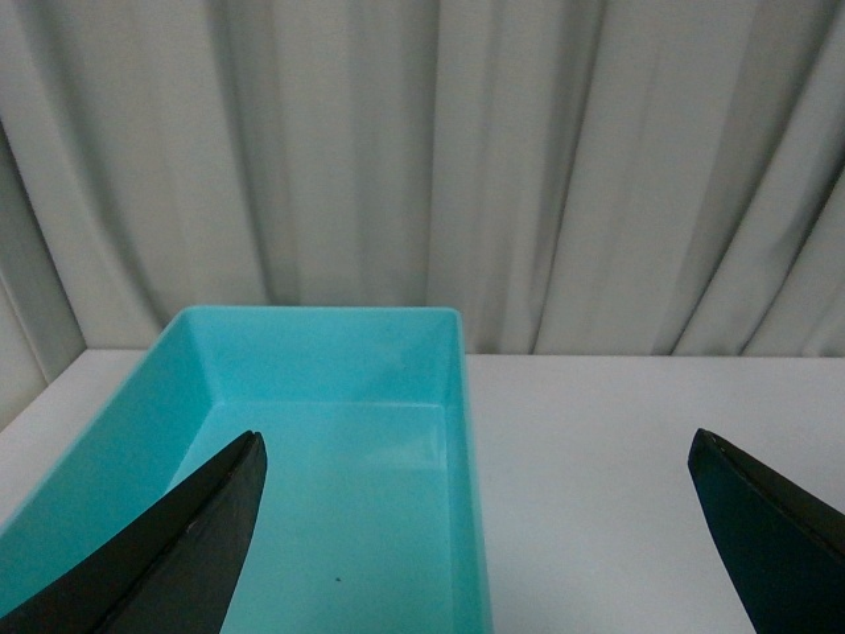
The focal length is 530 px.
Q: image from the wrist: is it up or down to get on the turquoise bin near x=367, y=544
A: down
Q: For the next grasp on the turquoise bin near x=367, y=544, shift left or shift right?
A: left
Q: Tell me the along-axis distance from the gripper's tips to the turquoise bin near x=367, y=544. A rough figure will do.
A: around 16 centimetres
